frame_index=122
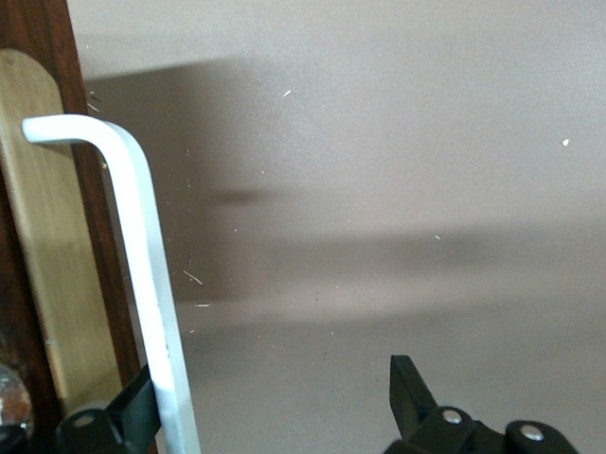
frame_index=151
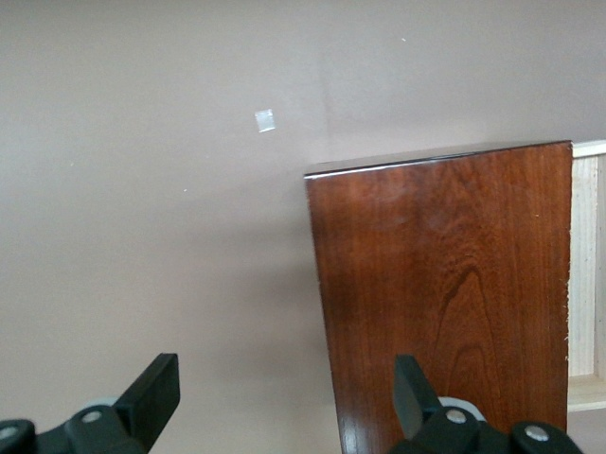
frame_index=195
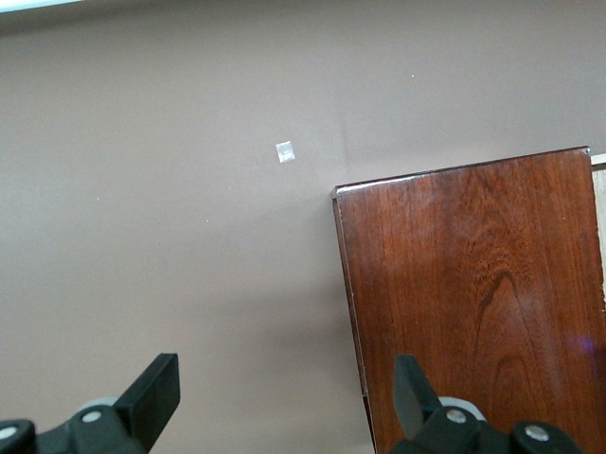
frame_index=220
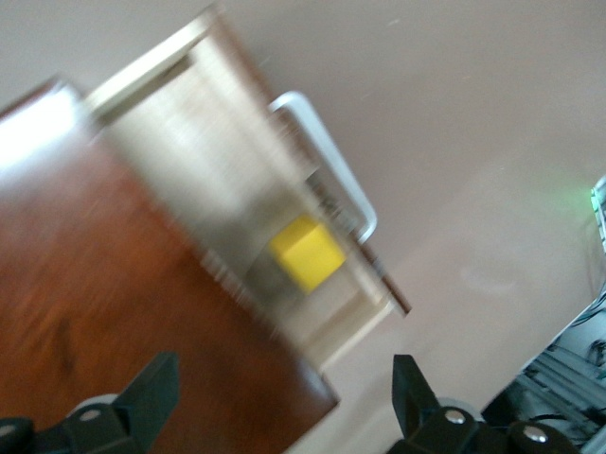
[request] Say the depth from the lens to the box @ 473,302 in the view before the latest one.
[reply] 0.375 m
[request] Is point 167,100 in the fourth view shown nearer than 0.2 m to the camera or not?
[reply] no
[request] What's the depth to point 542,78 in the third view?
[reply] 0.558 m
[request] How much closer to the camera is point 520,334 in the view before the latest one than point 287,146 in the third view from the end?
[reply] 0.180 m
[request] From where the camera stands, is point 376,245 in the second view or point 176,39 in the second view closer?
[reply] point 376,245 in the second view
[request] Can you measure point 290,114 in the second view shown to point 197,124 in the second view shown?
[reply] 0.143 m
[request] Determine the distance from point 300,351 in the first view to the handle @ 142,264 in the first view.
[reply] 0.191 m
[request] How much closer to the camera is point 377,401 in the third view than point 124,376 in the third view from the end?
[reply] 0.266 m
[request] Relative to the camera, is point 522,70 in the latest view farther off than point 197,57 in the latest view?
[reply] yes
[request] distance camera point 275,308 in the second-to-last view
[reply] 0.592 m
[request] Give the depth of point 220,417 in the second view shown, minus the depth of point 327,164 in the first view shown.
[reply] 0.404 m
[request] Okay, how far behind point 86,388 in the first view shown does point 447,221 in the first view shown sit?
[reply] 0.124 m
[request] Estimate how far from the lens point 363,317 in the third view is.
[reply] 0.378 m
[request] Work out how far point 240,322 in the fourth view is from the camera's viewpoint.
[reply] 0.294 m
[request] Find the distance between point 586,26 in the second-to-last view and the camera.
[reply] 0.551 m
